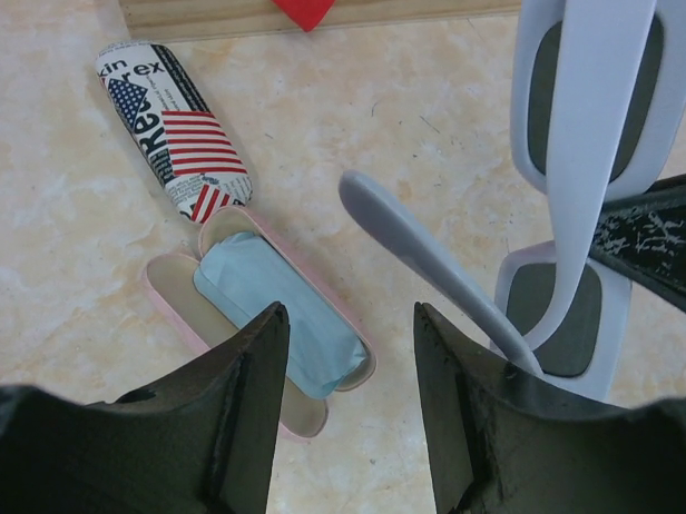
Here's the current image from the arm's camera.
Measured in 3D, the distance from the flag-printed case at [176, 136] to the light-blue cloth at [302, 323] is 16.4 centimetres.
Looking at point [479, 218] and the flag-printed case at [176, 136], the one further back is point [479, 218].
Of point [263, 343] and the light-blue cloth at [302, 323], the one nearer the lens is point [263, 343].
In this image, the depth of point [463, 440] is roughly 8.4 centimetres.
